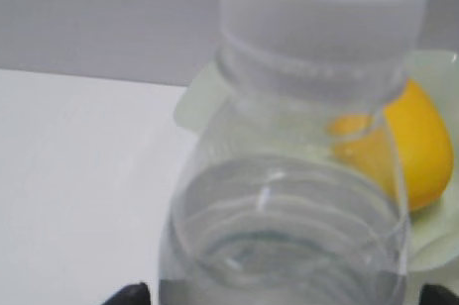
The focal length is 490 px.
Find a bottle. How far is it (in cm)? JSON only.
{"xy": [284, 251], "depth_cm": 25.1}
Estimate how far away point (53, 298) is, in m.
0.220
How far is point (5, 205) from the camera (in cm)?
26.4
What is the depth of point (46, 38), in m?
0.365
